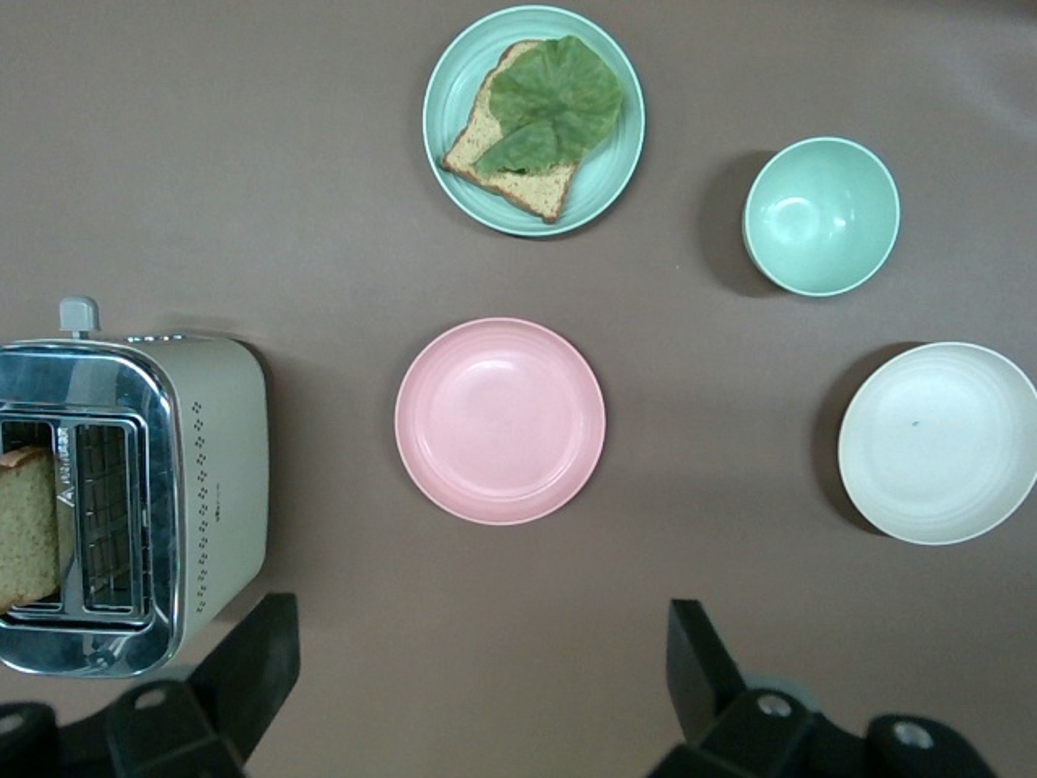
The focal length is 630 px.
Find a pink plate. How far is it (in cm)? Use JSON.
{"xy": [498, 420], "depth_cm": 61.4}
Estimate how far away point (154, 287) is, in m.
0.600
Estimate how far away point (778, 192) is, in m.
0.570
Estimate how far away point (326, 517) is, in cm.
62.9
